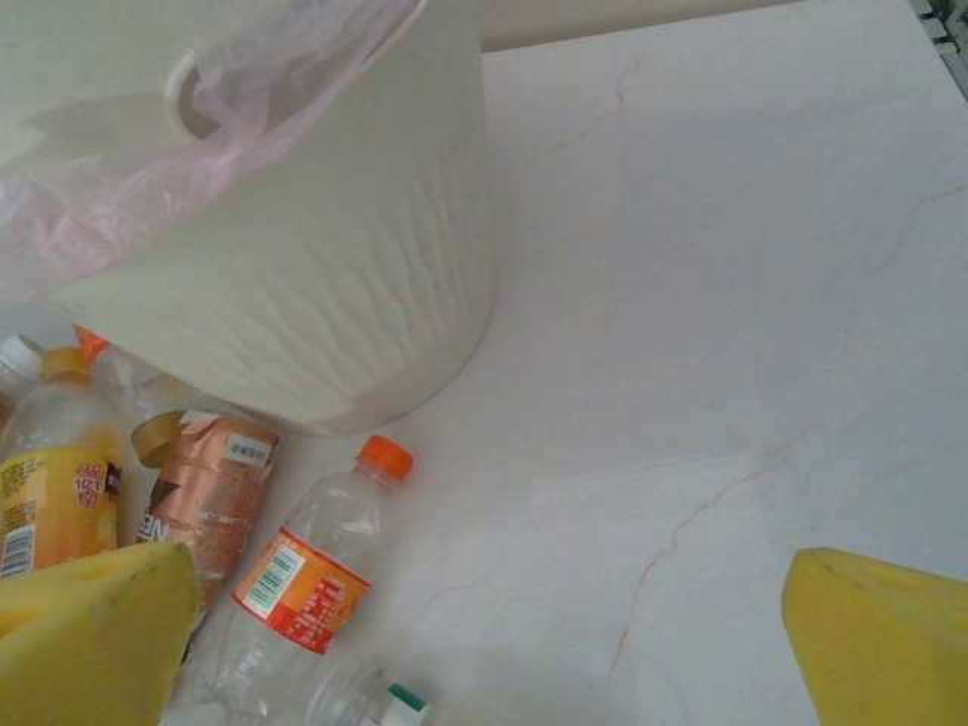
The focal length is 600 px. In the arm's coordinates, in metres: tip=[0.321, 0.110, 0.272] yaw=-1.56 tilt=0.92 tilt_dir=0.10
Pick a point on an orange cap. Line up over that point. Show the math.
Orange cap: pixel (386, 459)
Spot straight below the gripper: (542, 628)
Error right in the picture ≈ -0.083 m
Error up in the picture ≈ 0.087 m
Picture right, in the arm's axes = (cos(yaw), sin(yaw)) = (cos(-1.56), sin(-1.56)) = (0.011, -1.000)
Picture up, in the arm's axes = (-sin(yaw), cos(yaw)) = (1.000, 0.011)
Move = error right × picture right + error up × picture up = -0.083 × (0.011, -1.000) + 0.087 × (1.000, 0.011) = (0.086, 0.084) m
Target = tip + move = (0.321, 0.110) + (0.086, 0.084) = (0.407, 0.194) m
Distance to move = √(0.086² + 0.084²) = 0.120 m
Lined up already (within 0.02 m)? 0.120 ≥ 0.02, so no
